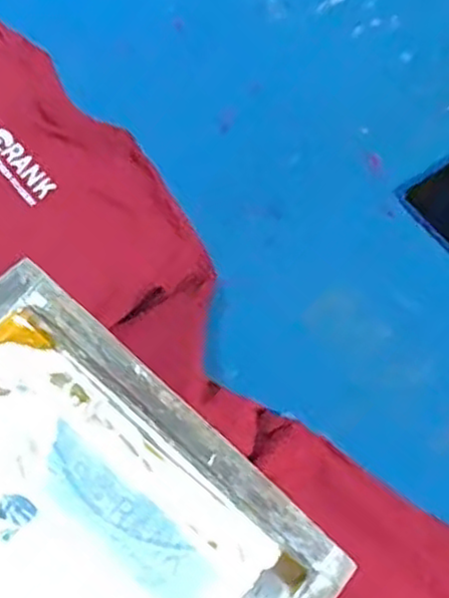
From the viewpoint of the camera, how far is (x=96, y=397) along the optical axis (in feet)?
1.60

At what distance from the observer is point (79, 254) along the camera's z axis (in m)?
0.61

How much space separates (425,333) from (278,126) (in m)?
0.23

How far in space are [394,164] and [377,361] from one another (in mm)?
193

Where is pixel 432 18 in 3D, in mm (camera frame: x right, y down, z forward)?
(205, -276, 768)

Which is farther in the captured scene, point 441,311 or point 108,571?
point 441,311

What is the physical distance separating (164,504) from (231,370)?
12.3 centimetres

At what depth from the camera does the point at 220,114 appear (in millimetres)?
687

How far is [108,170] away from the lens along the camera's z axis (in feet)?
2.13

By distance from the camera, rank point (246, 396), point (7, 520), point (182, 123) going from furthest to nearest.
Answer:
point (182, 123) > point (246, 396) > point (7, 520)

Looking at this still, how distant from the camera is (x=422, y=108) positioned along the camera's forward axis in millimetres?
706

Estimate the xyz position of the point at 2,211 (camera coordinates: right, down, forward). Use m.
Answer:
(-0.191, -0.075, 0.625)

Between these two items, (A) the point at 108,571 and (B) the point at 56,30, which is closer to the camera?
(A) the point at 108,571

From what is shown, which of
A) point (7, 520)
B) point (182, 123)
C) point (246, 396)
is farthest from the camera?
point (182, 123)

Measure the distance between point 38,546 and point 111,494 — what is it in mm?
57

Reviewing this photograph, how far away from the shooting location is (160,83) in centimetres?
69.7

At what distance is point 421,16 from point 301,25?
122 mm

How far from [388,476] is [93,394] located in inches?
9.22

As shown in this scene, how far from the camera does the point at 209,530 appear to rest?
47.7cm

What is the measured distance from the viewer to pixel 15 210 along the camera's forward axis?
627 mm

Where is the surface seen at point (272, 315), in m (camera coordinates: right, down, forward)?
(0.037, 0.014, 0.579)

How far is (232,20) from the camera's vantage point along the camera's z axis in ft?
2.44
